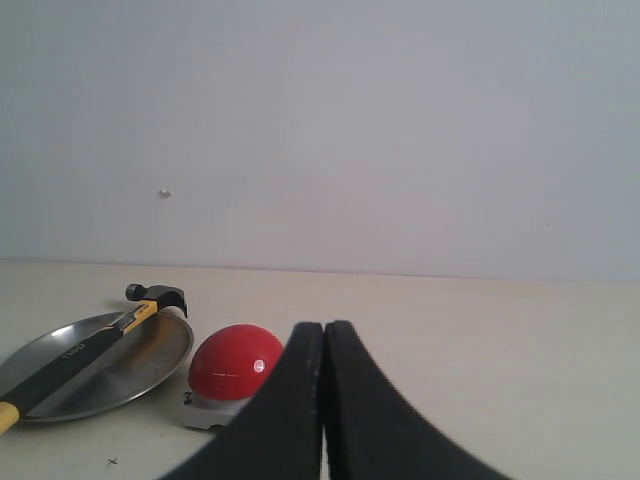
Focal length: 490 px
**Question:** How long would a straight line from the red button at (233, 363) to the point at (68, 185) be? (in centimetres) Leave out the unit.
**Answer:** 53.5

**Question:** When you look at this photo, can you tell me which of the two, the point at (295, 248) or the red button at (233, 363), is positioned farther away from the camera that took it?
**Answer:** point at (295, 248)

**Question:** What's the depth of the point at (46, 376) in this frame? (in centimetres) Leave out the unit.
**Answer:** 46.1

